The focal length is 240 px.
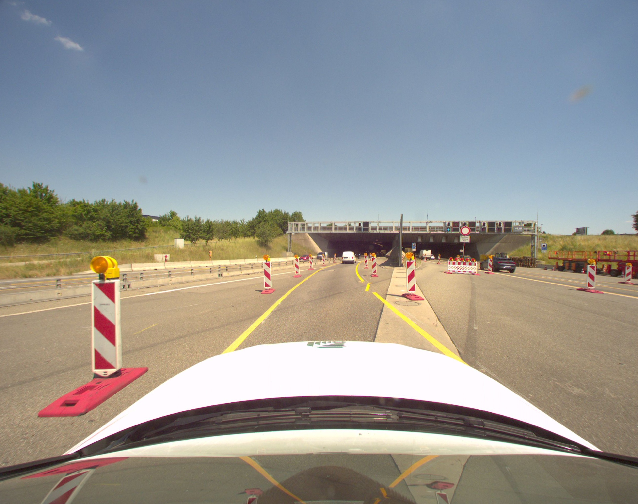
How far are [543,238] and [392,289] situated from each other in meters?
68.3

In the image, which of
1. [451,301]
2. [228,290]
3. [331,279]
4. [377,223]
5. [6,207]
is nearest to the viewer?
[451,301]

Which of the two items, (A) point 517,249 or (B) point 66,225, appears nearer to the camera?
(B) point 66,225

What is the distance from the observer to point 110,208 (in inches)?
1617

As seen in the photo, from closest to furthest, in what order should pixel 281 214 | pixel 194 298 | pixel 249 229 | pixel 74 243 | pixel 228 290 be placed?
1. pixel 194 298
2. pixel 228 290
3. pixel 74 243
4. pixel 249 229
5. pixel 281 214

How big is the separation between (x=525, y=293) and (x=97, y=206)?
5511 centimetres

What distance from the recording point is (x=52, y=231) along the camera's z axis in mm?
34502

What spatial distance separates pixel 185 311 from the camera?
21.3 ft

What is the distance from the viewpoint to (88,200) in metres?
39.0

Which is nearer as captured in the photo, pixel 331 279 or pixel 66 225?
pixel 331 279

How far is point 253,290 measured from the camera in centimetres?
1041

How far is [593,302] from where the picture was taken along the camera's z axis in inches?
336

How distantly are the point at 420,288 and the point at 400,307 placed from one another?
4.22 metres

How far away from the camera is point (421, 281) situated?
42.1ft

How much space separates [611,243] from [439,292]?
51289 mm

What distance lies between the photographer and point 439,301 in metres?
7.46

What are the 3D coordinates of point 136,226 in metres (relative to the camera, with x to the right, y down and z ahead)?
(-36.82, -4.70, 46.92)

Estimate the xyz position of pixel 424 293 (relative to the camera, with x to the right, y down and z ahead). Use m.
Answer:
(3.82, 1.59, 8.99)

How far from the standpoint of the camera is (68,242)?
3523cm

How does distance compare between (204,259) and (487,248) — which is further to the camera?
(487,248)

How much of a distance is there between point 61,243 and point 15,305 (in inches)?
1493

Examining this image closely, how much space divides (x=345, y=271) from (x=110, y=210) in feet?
145

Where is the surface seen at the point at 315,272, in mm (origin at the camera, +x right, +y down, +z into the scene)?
(-660, 1821, 20137)
